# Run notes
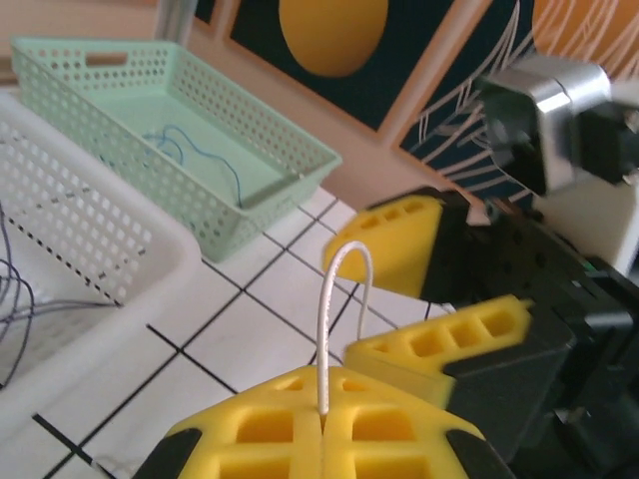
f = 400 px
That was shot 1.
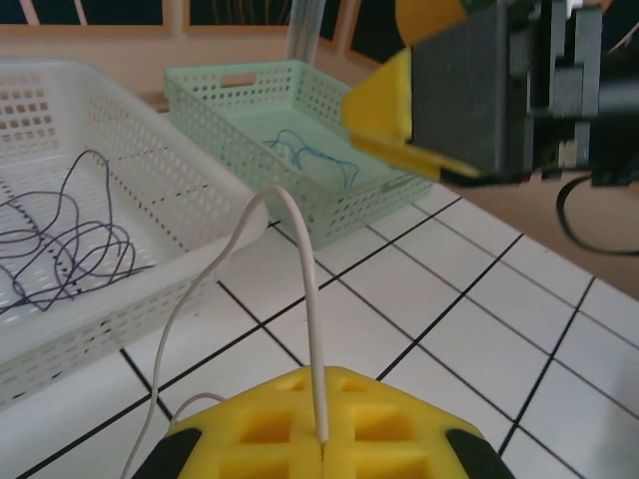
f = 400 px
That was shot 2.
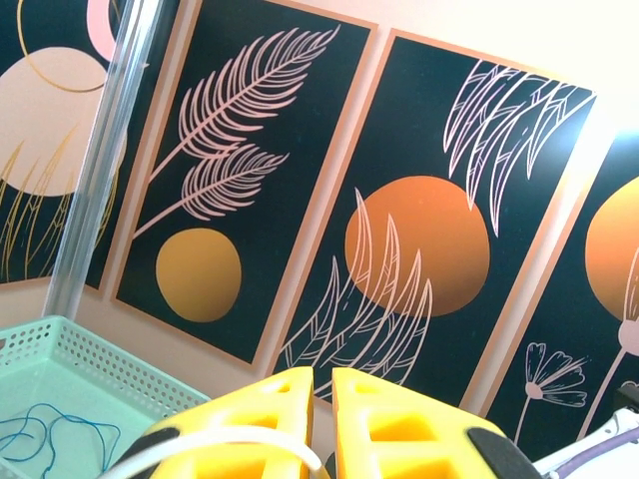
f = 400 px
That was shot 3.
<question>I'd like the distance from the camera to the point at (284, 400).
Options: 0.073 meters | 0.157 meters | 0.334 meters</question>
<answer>0.073 meters</answer>
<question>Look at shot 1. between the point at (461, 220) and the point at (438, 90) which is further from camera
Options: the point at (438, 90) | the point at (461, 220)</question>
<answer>the point at (438, 90)</answer>
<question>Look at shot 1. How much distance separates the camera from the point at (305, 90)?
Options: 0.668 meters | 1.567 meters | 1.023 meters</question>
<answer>0.668 meters</answer>
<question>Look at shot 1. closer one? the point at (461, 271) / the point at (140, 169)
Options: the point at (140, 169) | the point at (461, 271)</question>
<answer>the point at (461, 271)</answer>
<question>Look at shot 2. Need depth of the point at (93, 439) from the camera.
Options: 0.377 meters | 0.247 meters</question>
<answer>0.247 meters</answer>
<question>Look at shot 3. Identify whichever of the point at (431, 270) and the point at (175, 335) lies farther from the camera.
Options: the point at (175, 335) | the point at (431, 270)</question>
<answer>the point at (175, 335)</answer>
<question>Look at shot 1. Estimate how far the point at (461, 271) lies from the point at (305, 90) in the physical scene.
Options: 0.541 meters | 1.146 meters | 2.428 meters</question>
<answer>0.541 meters</answer>
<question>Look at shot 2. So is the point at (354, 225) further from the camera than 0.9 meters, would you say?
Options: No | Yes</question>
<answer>No</answer>
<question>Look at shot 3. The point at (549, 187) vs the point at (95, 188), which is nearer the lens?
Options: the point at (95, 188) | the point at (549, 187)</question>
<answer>the point at (549, 187)</answer>
